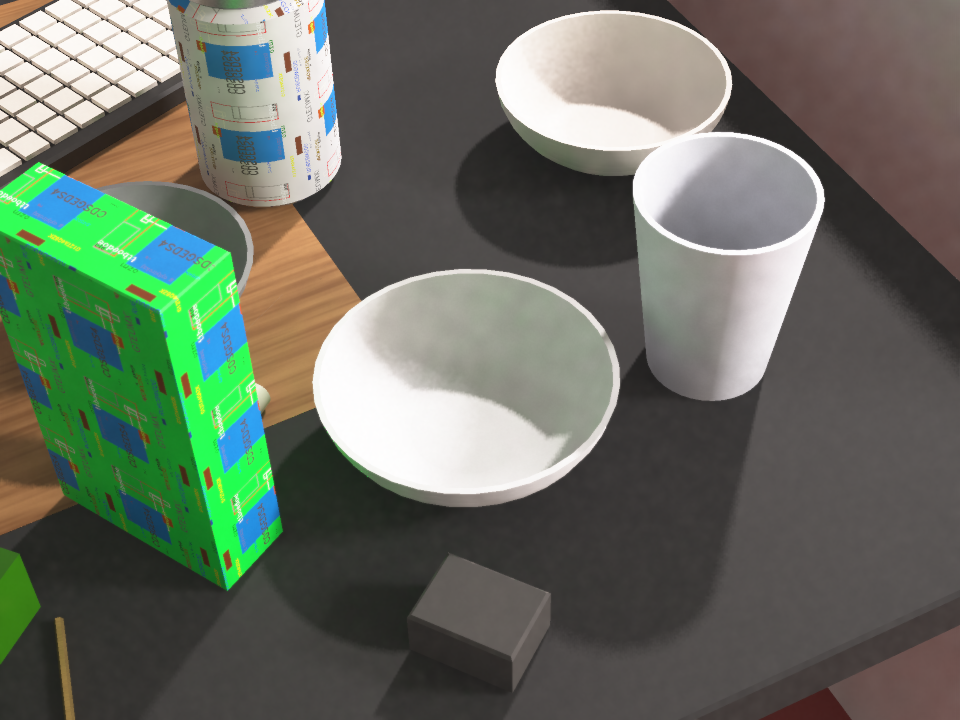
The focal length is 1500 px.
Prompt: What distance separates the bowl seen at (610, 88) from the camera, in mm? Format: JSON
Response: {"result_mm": 868}

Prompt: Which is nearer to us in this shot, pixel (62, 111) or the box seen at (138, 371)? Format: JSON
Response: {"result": "box seen at (138, 371)"}

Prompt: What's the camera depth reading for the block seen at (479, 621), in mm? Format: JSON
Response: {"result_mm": 595}

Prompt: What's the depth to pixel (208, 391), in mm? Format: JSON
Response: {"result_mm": 562}

